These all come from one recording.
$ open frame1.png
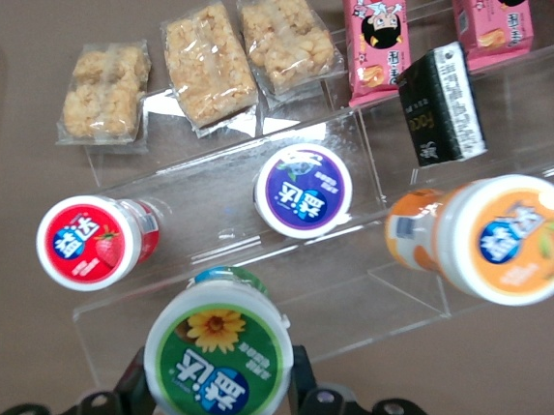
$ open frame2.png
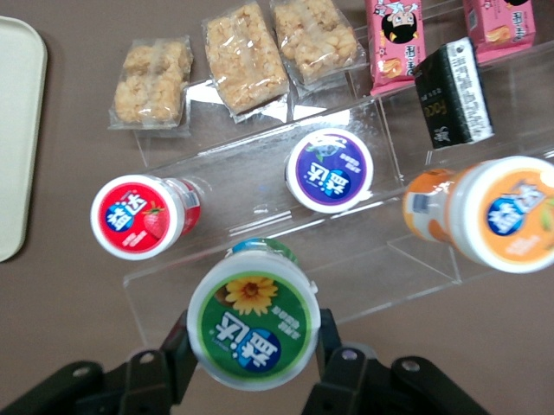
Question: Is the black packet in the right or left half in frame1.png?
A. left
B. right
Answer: B. right

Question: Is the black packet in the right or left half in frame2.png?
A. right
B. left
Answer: A. right

